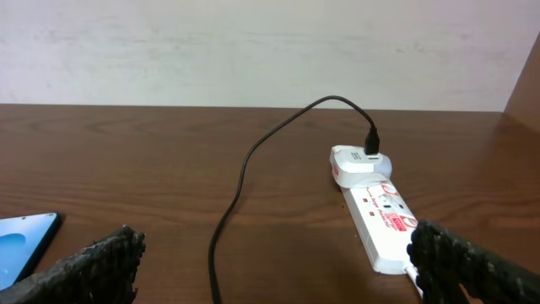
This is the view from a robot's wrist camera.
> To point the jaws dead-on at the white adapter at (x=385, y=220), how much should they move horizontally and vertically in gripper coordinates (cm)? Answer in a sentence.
The sideways and vertical offset from the gripper's axis to the white adapter at (x=385, y=220) is 13 cm to the right and 12 cm down.
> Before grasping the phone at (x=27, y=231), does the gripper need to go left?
Yep.
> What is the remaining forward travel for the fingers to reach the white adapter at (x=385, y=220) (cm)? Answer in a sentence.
Along the gripper's pointing direction, the white adapter at (x=385, y=220) lies ahead of the fingertips by 17 cm.
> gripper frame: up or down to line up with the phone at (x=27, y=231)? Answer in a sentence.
In gripper coordinates, pointing straight at the phone at (x=27, y=231) requires the gripper to move down.
